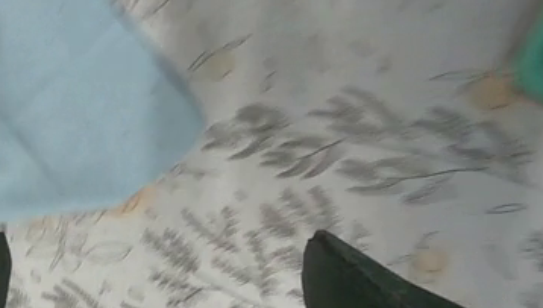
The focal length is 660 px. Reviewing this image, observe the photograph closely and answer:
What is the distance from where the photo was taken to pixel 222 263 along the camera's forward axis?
0.834ft

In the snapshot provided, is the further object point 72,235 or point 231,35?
point 72,235

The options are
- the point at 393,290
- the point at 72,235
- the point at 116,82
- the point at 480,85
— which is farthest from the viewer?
the point at 72,235

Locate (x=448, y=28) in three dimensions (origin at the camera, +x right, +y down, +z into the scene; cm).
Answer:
(5.4, -3.9, 21.8)

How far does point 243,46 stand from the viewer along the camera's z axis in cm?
23.2

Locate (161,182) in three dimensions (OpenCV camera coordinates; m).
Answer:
(-0.043, 0.011, 0.251)

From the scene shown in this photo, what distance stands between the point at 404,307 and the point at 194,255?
164 millimetres

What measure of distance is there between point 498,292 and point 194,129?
0.12 metres

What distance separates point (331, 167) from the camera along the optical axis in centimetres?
23.7

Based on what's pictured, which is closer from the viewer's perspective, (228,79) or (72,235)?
(228,79)

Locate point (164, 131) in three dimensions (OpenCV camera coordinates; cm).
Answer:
(-4.1, -0.9, 24.5)

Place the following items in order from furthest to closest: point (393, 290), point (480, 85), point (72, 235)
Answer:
point (72, 235) > point (480, 85) > point (393, 290)

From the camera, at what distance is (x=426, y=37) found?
0.722 ft

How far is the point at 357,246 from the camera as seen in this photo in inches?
9.51

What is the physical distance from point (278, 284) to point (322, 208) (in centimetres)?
3.5

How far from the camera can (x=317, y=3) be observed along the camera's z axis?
224 mm

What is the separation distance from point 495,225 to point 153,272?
12.6 centimetres

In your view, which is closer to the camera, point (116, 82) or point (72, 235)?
point (116, 82)

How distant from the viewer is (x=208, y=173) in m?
0.25

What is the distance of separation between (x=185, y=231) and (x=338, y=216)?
5.9 centimetres

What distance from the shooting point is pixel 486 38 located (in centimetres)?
21.7

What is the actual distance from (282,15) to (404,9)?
0.04 m

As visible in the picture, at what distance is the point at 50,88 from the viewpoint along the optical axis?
0.25 m
